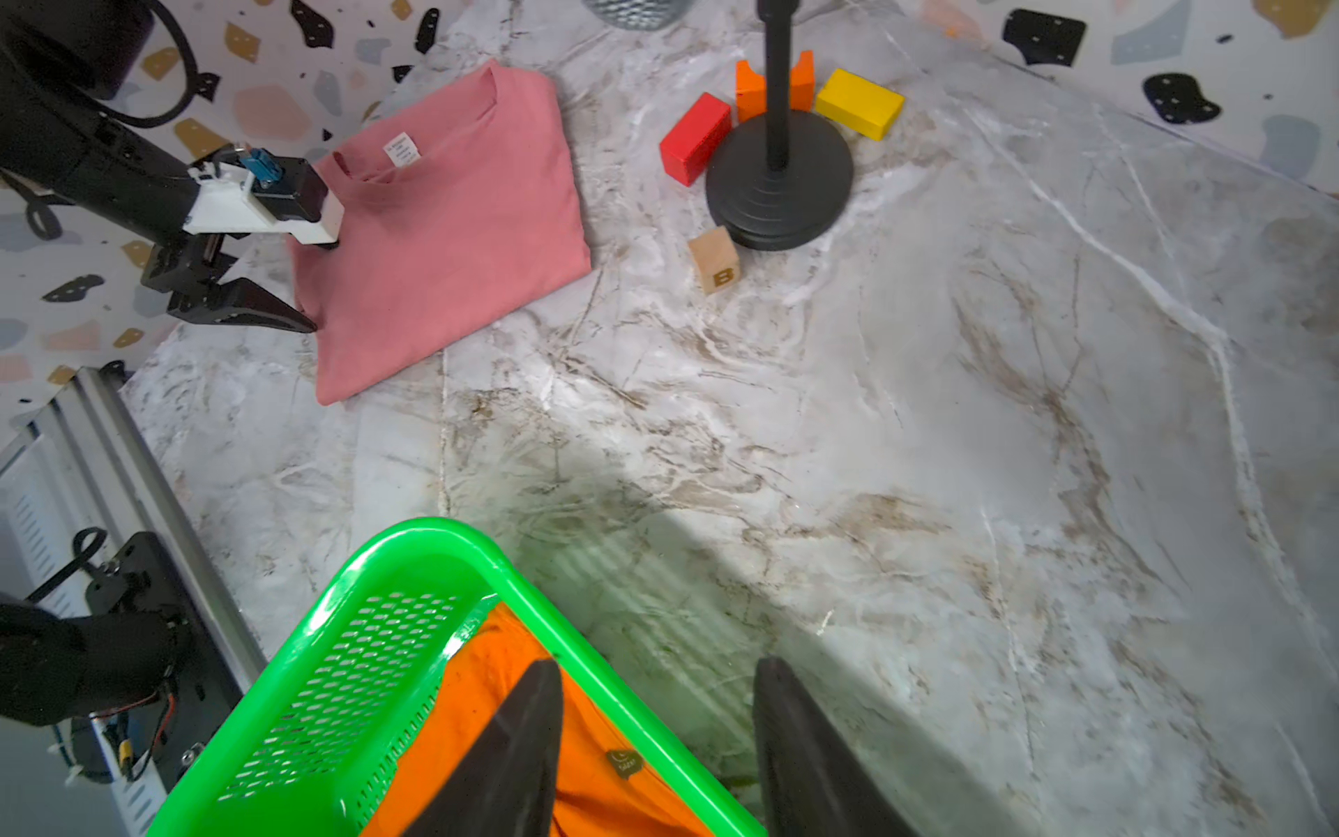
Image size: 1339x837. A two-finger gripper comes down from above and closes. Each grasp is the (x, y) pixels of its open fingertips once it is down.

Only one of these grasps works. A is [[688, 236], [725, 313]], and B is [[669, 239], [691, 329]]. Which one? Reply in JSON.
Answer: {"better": "A", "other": "slips"}

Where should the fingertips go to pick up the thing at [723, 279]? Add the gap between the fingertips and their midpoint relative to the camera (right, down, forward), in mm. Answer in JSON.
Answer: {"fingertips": [[684, 282], [747, 255]], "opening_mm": 51, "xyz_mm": [43, -105, 361]}

